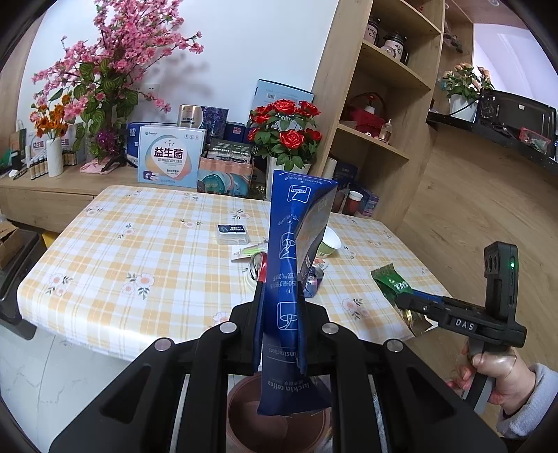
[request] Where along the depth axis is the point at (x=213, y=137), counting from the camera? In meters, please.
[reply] 0.824
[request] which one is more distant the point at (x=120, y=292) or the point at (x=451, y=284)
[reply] point at (x=451, y=284)
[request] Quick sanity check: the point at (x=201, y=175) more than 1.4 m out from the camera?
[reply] No.
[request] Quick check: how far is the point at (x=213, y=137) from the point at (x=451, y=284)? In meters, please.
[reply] 1.178
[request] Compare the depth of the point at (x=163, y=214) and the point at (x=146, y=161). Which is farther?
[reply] point at (x=146, y=161)
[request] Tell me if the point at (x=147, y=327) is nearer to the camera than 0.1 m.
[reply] No.
